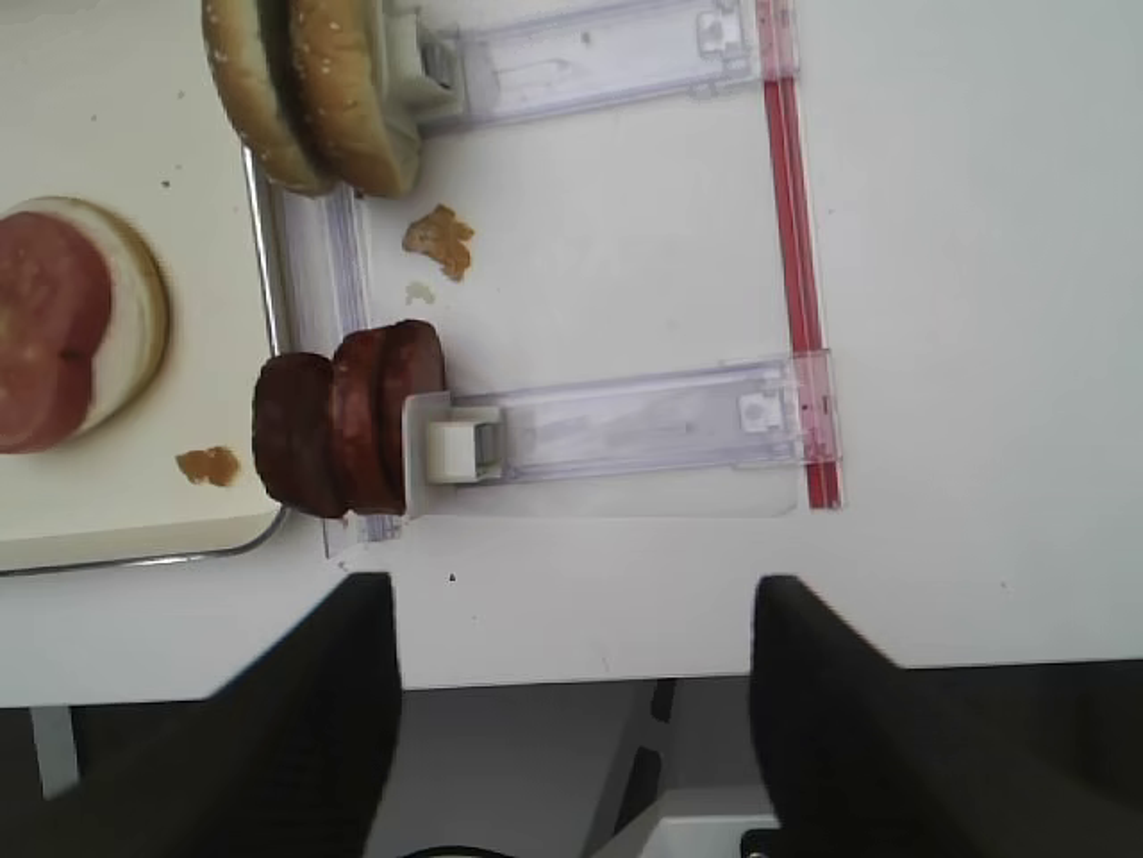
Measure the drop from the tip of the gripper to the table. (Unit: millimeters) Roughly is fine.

The drop is 194 millimetres.

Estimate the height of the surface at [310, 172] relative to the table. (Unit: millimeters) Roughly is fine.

It's 59 millimetres up.

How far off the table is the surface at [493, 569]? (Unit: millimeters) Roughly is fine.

It's 0 millimetres up.

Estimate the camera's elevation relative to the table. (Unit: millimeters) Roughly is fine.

The camera is at 309 millimetres.

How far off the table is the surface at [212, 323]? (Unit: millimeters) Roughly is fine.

It's 0 millimetres up.

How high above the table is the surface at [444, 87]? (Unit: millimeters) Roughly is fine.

Its height is 22 millimetres.

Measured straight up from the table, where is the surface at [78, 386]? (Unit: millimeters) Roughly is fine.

It's 22 millimetres up.

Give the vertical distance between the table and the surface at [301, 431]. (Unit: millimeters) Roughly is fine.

Its height is 72 millimetres.

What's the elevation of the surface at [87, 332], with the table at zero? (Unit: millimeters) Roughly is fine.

Its height is 23 millimetres.

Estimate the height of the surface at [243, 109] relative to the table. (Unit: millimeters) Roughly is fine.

Its height is 83 millimetres.

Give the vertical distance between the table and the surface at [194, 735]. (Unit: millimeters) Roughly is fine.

Its height is 241 millimetres.

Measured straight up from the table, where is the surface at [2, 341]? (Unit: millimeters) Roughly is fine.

It's 24 millimetres up.

